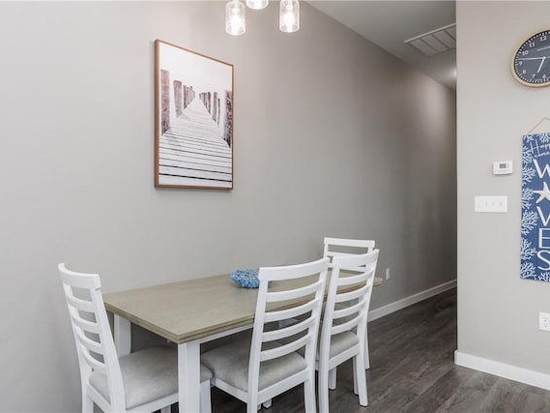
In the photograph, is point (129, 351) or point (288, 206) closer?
point (129, 351)

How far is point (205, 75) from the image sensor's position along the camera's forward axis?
7.44 feet

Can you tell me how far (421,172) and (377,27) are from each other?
1849mm

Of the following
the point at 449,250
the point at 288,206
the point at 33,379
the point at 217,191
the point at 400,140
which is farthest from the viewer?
the point at 449,250

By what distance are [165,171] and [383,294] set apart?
265 cm

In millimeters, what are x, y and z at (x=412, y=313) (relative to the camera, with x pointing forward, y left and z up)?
(3840, -1424, -1113)

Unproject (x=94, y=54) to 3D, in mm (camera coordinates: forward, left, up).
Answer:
(1838, 903, 758)

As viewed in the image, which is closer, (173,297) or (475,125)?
(173,297)

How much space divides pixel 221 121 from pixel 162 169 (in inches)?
20.6

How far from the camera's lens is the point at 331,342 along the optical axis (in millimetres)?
1972

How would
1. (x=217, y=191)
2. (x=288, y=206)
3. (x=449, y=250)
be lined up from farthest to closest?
(x=449, y=250) → (x=288, y=206) → (x=217, y=191)

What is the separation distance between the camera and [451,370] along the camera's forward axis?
255 cm

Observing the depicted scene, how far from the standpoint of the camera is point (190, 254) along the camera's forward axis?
2.24 metres

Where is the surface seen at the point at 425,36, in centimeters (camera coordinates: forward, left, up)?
(351, -143, 161)

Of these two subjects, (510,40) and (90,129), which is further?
(510,40)

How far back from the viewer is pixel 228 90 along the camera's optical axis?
239 centimetres

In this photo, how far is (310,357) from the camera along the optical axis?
67.1 inches

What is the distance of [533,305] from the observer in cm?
237

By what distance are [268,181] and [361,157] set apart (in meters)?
1.28

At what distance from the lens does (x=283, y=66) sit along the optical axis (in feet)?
9.29

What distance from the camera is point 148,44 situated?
6.69 feet

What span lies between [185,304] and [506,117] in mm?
2334

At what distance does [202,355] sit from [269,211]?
1224mm
